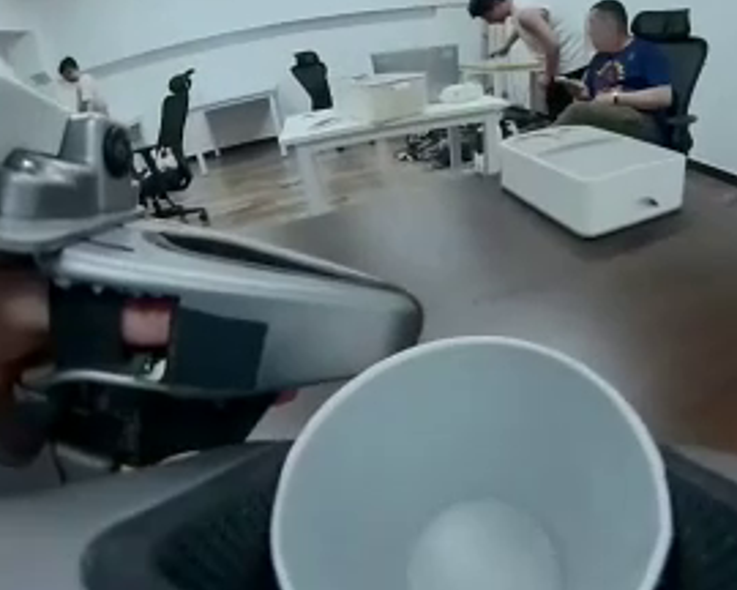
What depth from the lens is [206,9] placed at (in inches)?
163.61

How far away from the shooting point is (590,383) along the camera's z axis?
3.13 inches

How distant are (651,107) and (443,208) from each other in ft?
4.886

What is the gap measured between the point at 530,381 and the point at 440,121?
1.552 metres

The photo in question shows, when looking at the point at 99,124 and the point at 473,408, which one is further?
the point at 99,124

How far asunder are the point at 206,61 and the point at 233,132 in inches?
35.96

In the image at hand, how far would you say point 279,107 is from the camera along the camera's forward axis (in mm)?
4886

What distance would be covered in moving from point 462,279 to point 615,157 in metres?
0.329

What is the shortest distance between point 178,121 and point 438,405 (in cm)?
335.7

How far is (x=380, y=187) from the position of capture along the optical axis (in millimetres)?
3248

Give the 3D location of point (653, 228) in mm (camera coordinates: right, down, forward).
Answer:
(389, -87, 471)

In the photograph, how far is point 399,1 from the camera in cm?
443.3

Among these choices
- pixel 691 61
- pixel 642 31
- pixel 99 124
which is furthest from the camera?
pixel 642 31

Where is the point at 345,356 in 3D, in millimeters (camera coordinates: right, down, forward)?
(-7, 18, 124)

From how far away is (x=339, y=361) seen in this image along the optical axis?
123 mm

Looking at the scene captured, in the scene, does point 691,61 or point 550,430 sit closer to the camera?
point 550,430

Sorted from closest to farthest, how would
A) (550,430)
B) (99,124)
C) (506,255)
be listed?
(550,430) → (99,124) → (506,255)

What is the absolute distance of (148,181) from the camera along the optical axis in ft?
8.758

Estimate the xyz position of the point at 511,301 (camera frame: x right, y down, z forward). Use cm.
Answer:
(15.2, 0.9, 42.1)

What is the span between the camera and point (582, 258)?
17.90 inches

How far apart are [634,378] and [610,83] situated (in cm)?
195.9

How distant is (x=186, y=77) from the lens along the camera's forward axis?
114.23 inches
